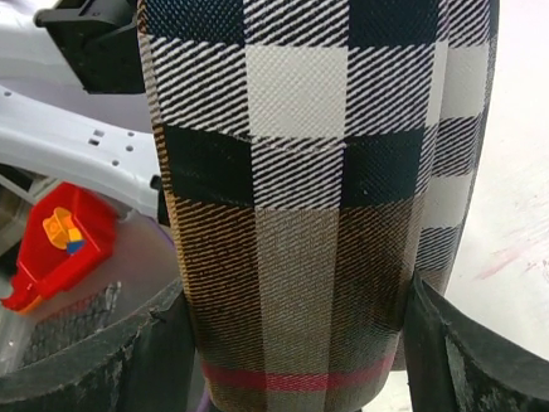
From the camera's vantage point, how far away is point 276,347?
0.406 ft

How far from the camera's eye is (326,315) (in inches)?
4.62

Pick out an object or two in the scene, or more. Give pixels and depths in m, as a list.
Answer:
- plaid shell (294, 106): 0.091 m

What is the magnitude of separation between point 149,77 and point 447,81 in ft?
0.20

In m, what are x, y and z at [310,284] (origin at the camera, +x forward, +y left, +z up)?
(0.112, -0.008, -0.018)

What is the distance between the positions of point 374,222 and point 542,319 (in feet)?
0.91

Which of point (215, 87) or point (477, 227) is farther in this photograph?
point (477, 227)

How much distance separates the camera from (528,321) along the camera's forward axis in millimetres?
323

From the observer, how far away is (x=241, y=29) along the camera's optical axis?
85mm

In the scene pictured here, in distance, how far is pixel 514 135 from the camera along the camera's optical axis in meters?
0.43

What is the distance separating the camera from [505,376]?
0.07 metres

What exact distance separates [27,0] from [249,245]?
0.30 metres

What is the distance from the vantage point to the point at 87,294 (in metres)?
0.73

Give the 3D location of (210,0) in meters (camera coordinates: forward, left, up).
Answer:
(0.084, 0.010, 0.034)

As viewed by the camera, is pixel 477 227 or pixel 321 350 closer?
pixel 321 350

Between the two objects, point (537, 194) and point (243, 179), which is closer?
point (243, 179)

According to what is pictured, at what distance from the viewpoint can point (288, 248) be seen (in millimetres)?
107

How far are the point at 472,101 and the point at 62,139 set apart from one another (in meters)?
0.41
